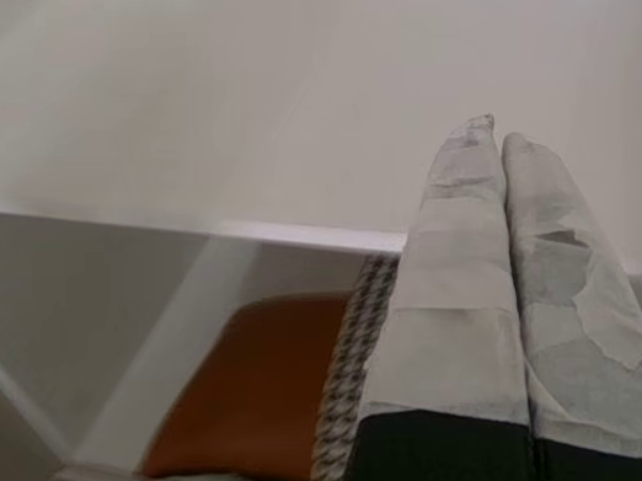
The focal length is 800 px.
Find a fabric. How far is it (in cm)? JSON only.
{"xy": [236, 428], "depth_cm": 84.3}
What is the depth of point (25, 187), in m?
0.63
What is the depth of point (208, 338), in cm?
107.5
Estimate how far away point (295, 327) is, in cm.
91.2
